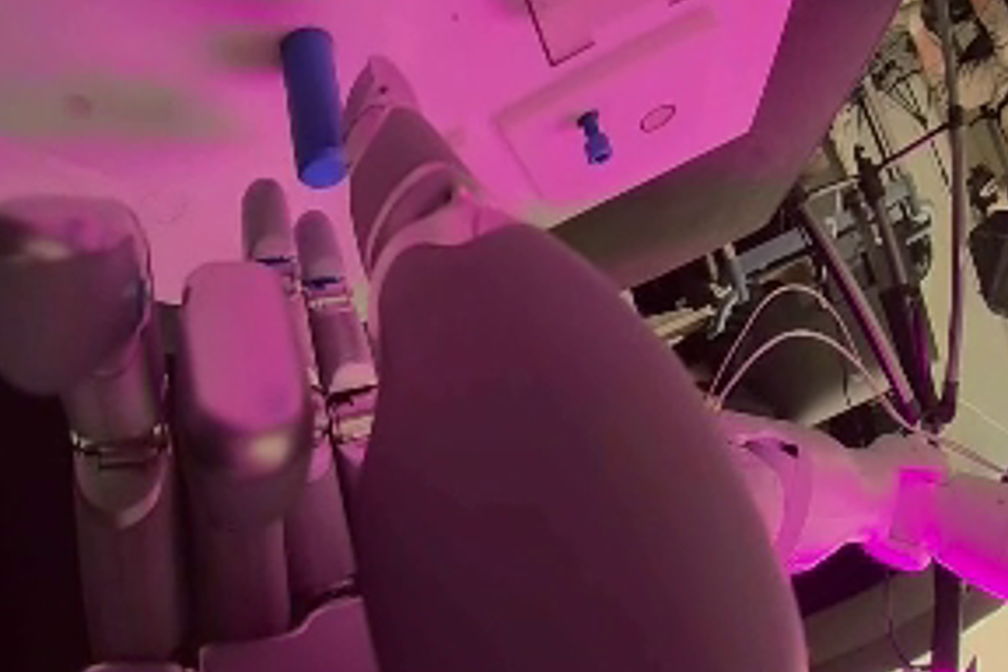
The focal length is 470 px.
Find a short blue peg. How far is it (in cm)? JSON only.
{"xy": [313, 103], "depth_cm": 12.6}
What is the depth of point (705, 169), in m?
0.345
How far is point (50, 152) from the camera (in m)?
0.138
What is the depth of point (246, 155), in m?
0.187
